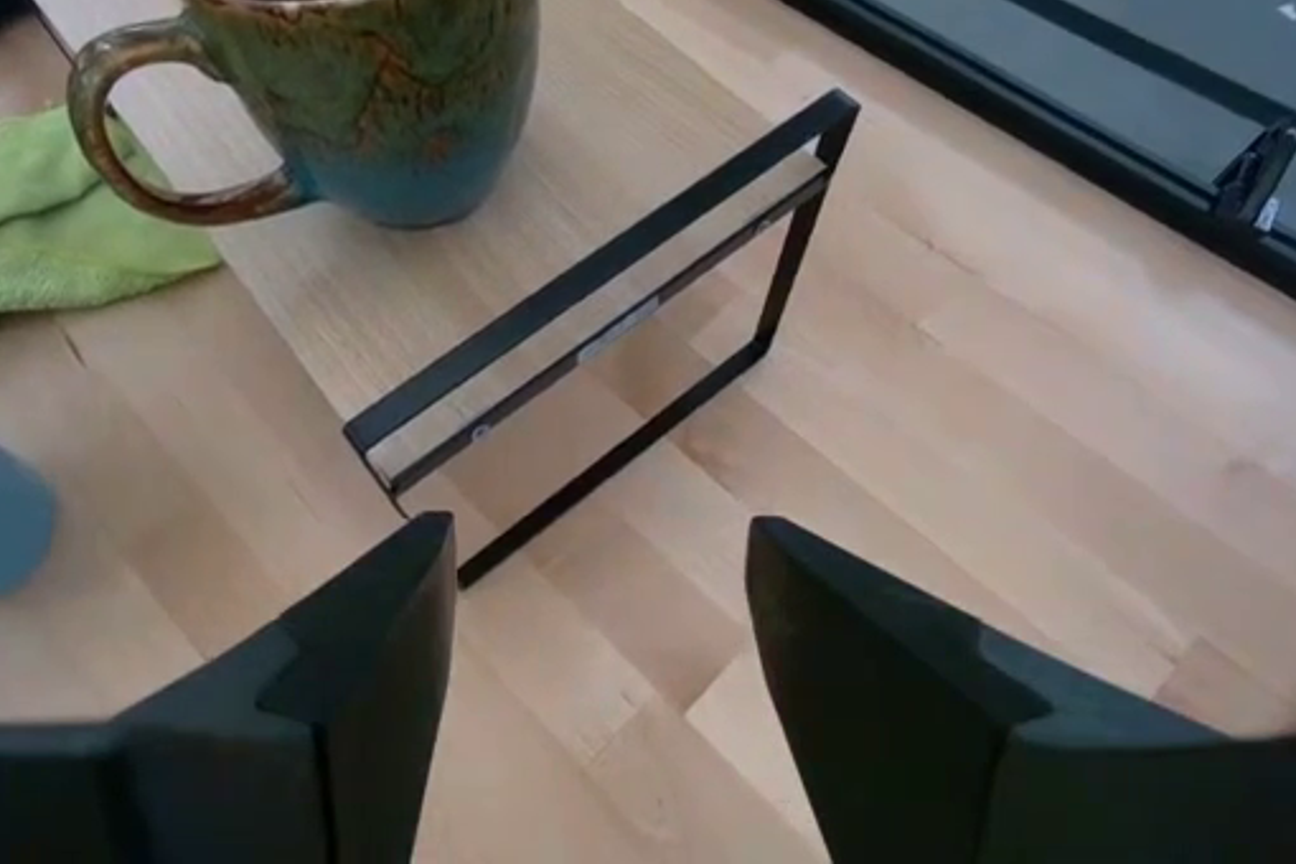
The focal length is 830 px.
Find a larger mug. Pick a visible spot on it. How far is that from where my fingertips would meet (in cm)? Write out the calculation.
Where the fingertips would meet: pixel (620, 548), depth ≈ 10.9 cm
Larger mug: pixel (372, 41), depth ≈ 20.2 cm
Forward = object depth - fingertip depth = 20.2 - 10.9 = 9.3 cm
Right of the fingertips ≈ -5.2 cm
Down from the fingertips ≈ -10.8 cm
Straight-line distance = √(forward² + right² + down²) = √(9.3² + (-5.2)² + (-10.8)²) = 15.2 cm
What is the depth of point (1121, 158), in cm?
46.3
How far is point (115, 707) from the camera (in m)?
0.381
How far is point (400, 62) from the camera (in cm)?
20.9
